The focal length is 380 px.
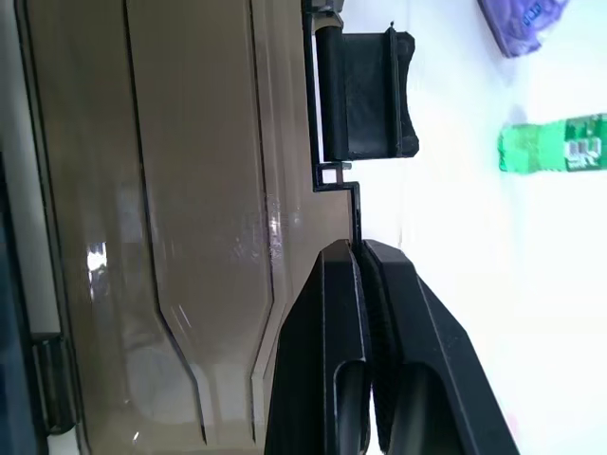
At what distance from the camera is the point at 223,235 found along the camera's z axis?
0.425ft

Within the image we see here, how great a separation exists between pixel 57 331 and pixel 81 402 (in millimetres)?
26

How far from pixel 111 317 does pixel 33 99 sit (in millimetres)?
71

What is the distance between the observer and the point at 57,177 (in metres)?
0.11

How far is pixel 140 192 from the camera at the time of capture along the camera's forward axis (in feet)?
0.39

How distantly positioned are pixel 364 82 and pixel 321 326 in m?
0.06

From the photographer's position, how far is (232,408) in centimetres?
14.1

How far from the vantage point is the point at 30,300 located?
0.362 ft

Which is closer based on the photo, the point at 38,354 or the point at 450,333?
the point at 450,333

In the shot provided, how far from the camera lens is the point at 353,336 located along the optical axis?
0.06 m

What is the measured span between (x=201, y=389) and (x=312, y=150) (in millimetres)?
97

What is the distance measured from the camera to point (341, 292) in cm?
6.9

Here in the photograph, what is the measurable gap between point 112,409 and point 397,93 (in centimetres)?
13.3

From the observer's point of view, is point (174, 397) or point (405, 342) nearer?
point (405, 342)

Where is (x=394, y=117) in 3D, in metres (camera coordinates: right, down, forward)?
(0.024, -0.028, 0.093)

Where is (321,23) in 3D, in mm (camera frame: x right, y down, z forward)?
(6, -52, 94)

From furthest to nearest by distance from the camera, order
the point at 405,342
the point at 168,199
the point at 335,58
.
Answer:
the point at 168,199 → the point at 335,58 → the point at 405,342

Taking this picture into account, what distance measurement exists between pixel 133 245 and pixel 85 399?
52mm

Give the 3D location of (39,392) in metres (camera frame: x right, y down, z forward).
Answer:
(-0.077, 0.049, 0.109)

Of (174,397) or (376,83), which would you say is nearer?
(376,83)

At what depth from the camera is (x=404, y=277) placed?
0.07m

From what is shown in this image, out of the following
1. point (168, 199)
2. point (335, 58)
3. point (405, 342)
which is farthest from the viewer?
point (168, 199)

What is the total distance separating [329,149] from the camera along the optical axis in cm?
9.5
